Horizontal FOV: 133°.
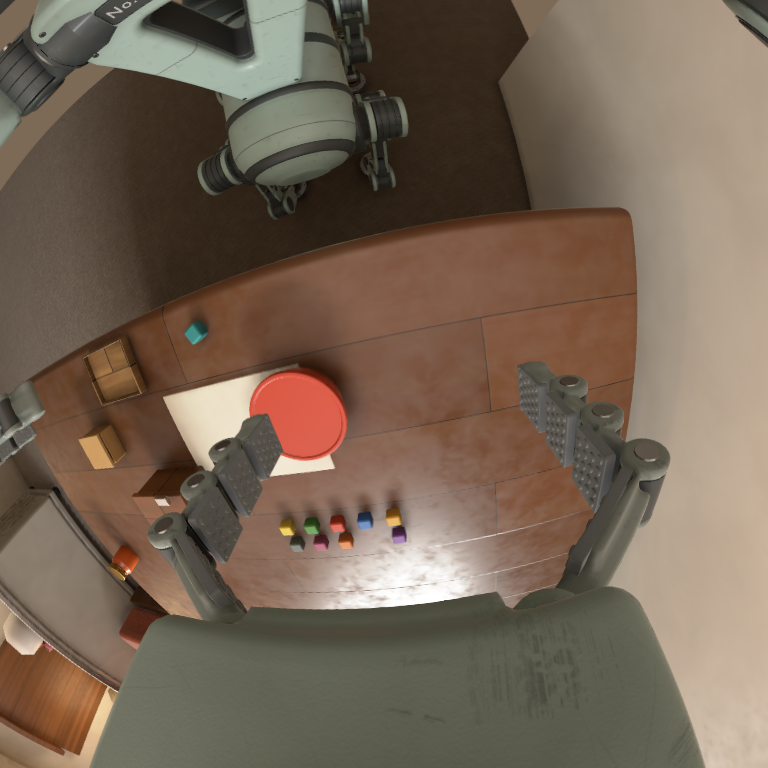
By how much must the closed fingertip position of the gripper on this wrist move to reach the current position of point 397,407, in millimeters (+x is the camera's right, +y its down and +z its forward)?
(15, 21, 314)

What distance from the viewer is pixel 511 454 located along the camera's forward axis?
0.492 meters

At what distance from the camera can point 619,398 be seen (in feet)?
1.471

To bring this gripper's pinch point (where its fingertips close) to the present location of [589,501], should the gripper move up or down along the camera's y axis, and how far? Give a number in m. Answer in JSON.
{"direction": "down", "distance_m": 0.023}

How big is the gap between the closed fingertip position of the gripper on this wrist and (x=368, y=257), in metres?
0.288

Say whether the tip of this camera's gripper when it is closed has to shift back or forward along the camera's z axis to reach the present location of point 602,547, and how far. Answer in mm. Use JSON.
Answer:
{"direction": "back", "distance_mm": 99}

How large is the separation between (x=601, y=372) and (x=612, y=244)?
7.58 inches

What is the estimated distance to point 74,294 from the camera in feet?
3.636

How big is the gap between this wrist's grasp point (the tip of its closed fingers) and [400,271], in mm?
284

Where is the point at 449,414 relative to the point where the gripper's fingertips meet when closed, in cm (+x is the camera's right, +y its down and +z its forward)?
(8.9, 3.1, 31.7)

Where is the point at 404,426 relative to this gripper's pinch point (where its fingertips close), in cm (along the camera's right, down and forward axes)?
(2.5, 4.9, 32.6)

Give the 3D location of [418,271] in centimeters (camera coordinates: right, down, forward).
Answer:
(4.2, -13.8, 38.9)

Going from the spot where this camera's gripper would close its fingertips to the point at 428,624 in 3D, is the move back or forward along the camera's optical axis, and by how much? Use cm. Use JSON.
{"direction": "back", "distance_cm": 11.1}

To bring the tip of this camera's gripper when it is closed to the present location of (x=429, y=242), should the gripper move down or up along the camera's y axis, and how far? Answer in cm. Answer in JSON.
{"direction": "up", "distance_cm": 18.3}

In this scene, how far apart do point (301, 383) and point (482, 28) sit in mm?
1423

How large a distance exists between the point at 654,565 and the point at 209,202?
1795mm

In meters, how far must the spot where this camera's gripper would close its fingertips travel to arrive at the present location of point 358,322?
0.285

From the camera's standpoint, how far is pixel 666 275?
0.444 metres

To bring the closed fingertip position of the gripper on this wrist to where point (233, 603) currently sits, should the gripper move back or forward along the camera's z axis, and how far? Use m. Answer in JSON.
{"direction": "back", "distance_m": 0.086}

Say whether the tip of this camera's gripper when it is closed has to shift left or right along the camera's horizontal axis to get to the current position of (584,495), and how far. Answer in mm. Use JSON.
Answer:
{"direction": "right", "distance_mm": 59}
